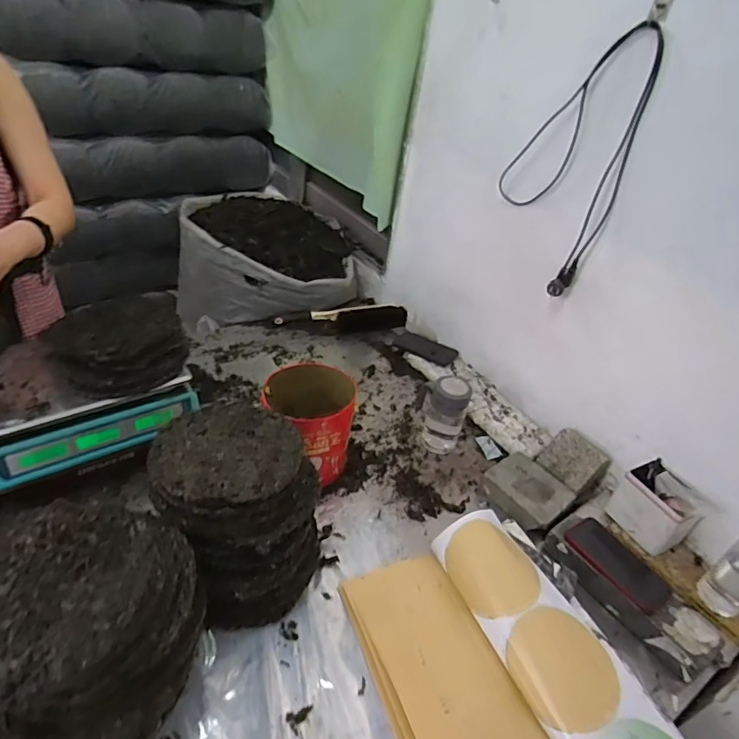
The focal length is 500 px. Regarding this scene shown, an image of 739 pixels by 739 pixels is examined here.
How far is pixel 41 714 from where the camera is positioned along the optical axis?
19.40 inches

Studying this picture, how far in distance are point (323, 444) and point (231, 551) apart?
0.288 m

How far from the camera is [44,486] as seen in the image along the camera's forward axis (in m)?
0.834

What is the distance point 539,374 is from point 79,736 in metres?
1.032

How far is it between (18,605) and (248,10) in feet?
6.303

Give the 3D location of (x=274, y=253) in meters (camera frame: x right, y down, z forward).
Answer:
(-0.268, -0.327, 1.405)

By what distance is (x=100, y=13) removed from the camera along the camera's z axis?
1.470 metres

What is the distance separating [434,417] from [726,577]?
1.986ft

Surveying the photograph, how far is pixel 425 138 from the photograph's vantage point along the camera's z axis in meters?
1.225

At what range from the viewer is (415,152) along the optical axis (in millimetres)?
1266

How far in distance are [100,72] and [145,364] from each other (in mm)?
1257

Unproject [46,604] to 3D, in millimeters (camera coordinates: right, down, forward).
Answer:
(-321, 234, 495)

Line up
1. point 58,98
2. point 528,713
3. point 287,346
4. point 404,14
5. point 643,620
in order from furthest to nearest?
point 58,98 > point 287,346 > point 404,14 > point 643,620 > point 528,713

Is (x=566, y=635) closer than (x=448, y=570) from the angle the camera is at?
Yes

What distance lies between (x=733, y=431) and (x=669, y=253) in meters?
0.363

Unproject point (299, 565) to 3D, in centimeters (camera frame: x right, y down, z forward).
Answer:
(-10.3, 28.8, 73.0)

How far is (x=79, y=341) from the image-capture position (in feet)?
2.803

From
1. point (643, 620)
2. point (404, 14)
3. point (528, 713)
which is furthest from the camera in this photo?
point (404, 14)

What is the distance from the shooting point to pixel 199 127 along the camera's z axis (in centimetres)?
180.0

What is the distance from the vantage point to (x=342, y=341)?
138.3cm

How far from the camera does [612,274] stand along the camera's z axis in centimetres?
94.0

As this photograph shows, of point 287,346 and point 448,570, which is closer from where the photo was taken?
point 448,570

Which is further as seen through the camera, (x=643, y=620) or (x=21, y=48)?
(x=21, y=48)
